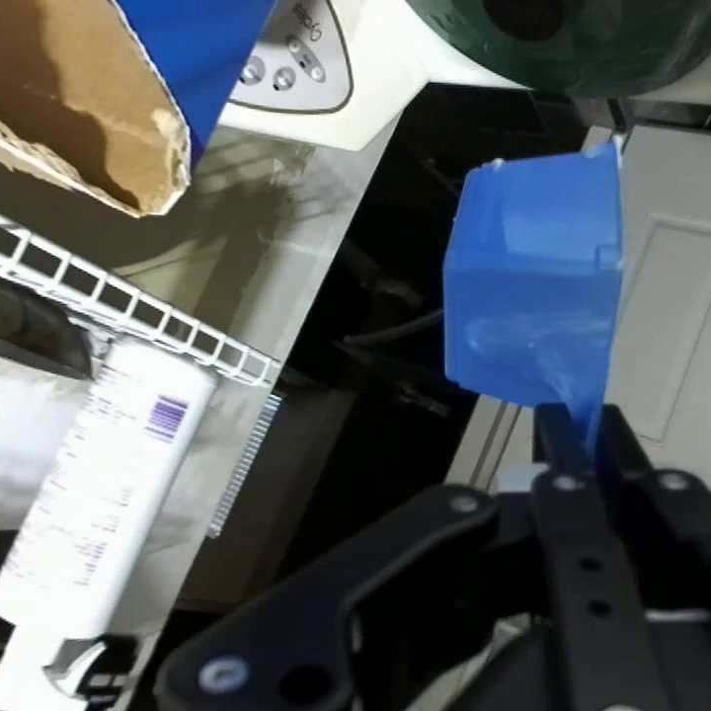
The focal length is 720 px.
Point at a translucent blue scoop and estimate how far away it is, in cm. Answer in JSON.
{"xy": [531, 270], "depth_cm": 16.0}
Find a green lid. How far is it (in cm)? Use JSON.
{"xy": [585, 47], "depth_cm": 47.5}
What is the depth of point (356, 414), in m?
3.418
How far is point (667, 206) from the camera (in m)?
1.639
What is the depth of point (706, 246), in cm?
156.7
